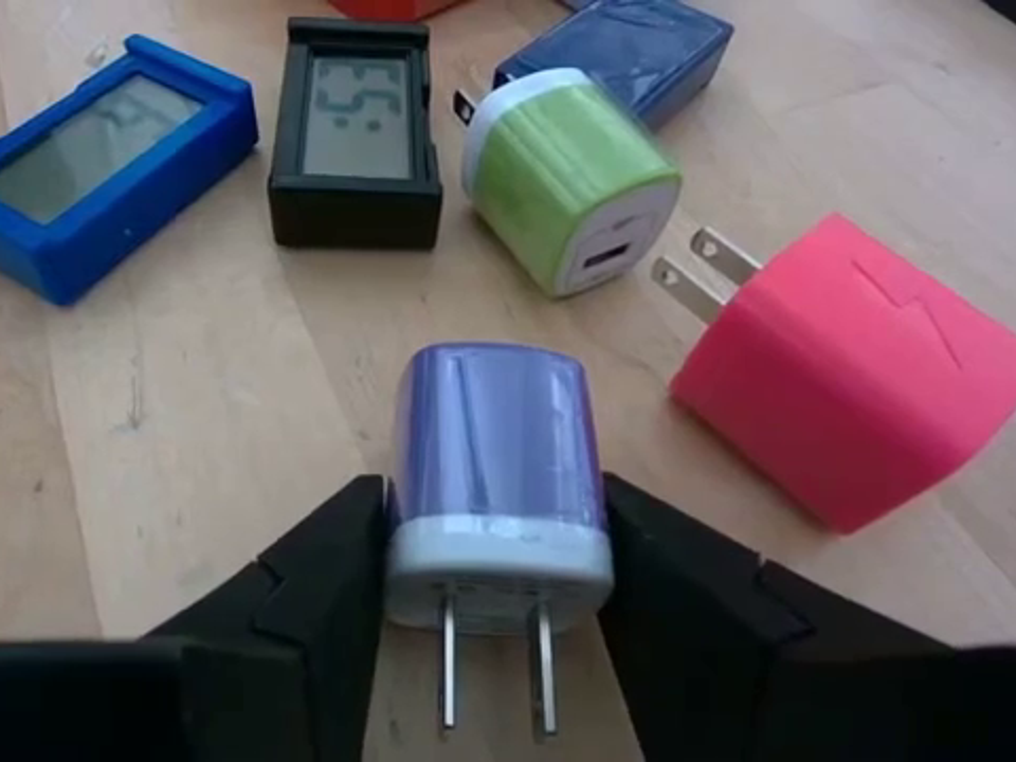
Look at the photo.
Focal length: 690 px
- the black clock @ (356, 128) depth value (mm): 149
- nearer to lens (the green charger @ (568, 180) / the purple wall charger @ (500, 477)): purple wall charger
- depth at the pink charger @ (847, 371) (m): 0.099
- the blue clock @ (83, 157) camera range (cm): 13.8
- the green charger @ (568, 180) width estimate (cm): 4.5
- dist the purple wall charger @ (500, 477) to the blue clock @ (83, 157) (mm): 109
